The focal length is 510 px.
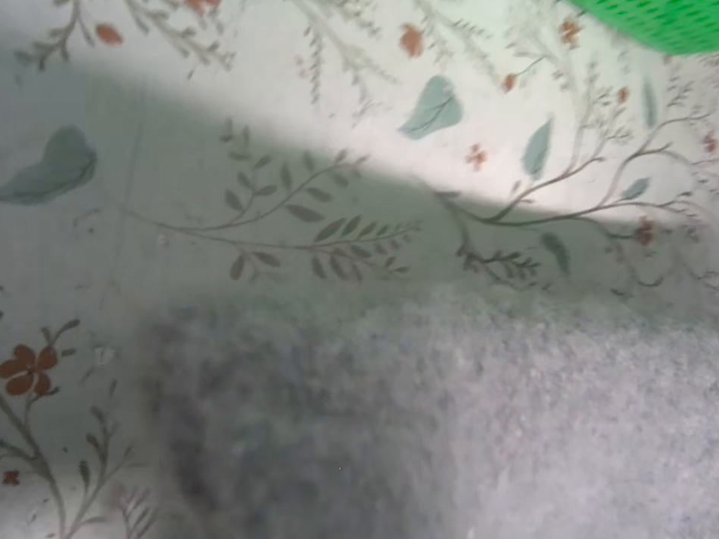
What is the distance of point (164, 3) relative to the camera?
148 mm

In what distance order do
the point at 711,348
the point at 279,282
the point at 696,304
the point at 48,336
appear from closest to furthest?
the point at 48,336 < the point at 279,282 < the point at 711,348 < the point at 696,304

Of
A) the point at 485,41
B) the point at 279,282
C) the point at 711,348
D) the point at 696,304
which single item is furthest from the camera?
the point at 696,304

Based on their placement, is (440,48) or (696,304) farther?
(696,304)

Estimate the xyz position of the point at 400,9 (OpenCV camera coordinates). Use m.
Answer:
(0.015, -0.090, 0.190)

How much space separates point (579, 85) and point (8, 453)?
25.6cm

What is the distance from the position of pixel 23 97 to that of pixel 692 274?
32.3cm

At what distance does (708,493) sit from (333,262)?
0.15m

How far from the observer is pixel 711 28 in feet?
0.73

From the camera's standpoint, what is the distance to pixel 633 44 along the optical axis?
10.39 inches

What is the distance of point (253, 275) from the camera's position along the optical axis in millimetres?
160

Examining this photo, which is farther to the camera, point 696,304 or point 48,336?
point 696,304

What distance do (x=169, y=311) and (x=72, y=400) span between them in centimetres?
3.2

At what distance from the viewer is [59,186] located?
13.5 centimetres

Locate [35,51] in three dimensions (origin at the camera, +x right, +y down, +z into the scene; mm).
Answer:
(-82, -51, 133)

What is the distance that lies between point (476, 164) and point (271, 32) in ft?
0.30

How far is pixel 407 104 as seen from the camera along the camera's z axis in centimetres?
19.1

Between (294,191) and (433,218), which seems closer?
(294,191)

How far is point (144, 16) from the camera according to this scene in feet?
0.48

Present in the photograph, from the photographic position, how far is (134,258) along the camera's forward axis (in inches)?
5.62

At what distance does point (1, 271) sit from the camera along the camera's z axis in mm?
128

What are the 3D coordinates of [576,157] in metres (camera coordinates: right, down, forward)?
(0.103, -0.049, 0.239)

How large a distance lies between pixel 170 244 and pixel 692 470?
0.19m
